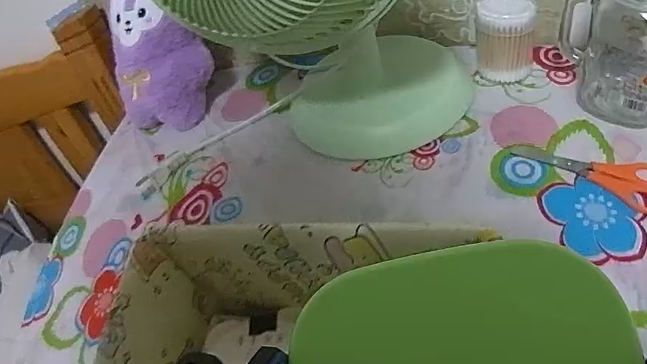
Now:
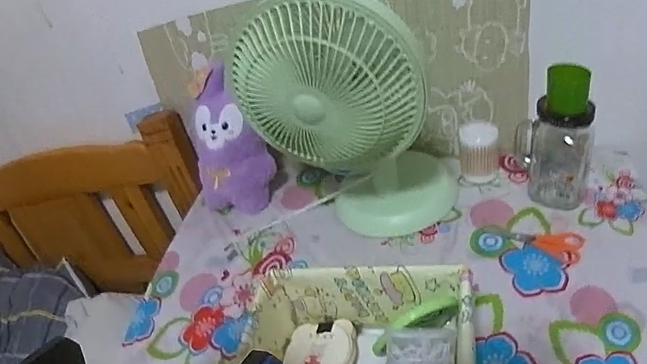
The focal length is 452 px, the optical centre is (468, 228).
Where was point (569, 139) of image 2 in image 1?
out of view
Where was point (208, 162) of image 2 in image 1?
[124, 64]
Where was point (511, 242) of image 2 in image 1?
[556, 172]
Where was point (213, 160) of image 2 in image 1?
[129, 61]
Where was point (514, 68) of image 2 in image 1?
out of view
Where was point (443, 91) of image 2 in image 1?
out of view
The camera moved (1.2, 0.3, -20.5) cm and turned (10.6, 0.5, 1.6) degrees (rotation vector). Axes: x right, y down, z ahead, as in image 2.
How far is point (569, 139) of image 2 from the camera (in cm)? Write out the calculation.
Match in image 1: out of view, so can't triangulate
Depth by eye ~ 52.0 cm
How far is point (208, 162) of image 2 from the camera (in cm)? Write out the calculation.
Match in image 1: (124, 64)
Lens distortion: too large to triangulate
Depth by eye ~ 56.8 cm
